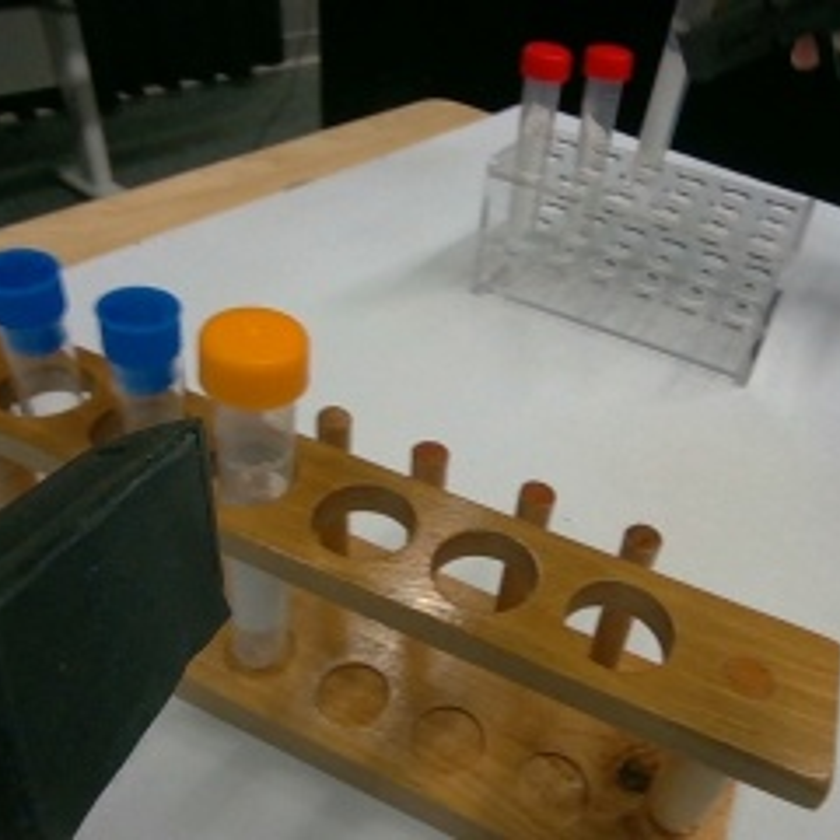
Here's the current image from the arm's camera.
**In the image, is the wooden tube rack at column 442, row 694 down or up with respect to the orange cap at column 253, row 341?**
Down.

**Does the orange cap at column 253, row 341 measure narrower than 0.04 m? True or false?**
True.

**For the orange cap at column 253, row 341, the stationary target, which direction must the wooden tube rack at column 442, row 694 be moved horizontally in the image?**
Left.

**is the orange cap at column 253, row 341 closer to the camera than the wooden tube rack at column 442, row 694 or farther? one word please**
Closer.

